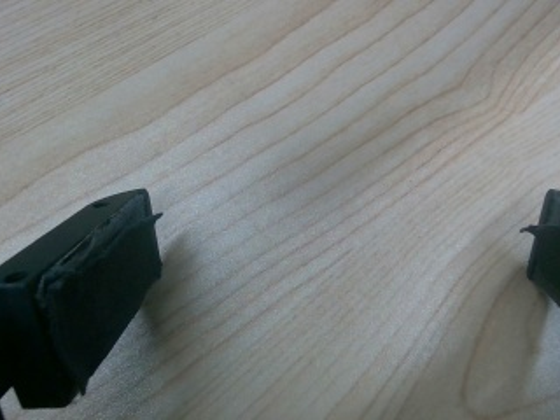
please estimate depth for the spot at pixel (454, 342)
Use a full sentence.
The z-distance from the camera to the spot at pixel (454, 342) is 3.5 in.

Which is the more faraway one, the spot at pixel (146, 345) or the spot at pixel (91, 256)? Use a full sentence.
Of the spot at pixel (146, 345) and the spot at pixel (91, 256), the one sitting further away is the spot at pixel (146, 345).

does the camera sit more than 10 in from the spot at pixel (217, 209)
(Y/N)
N

If I'm looking through this camera, how far away is the spot at pixel (287, 375)? Use a full sentence.
Along the camera's viewing axis, the spot at pixel (287, 375) is 3.6 in out.

Guess how far the spot at pixel (405, 329) is from the lens. Use a full sentence.
The estimated depth of the spot at pixel (405, 329) from the camera is 3.6 in.

please estimate depth for the spot at pixel (417, 109)
Use a full sentence.
From where the picture was taken, the spot at pixel (417, 109) is about 4.5 in away.

Calculate the distance from the spot at pixel (146, 345) to the spot at pixel (287, 375). Use a full sentence.
The vector from the spot at pixel (146, 345) to the spot at pixel (287, 375) has a length of 1.4 in.

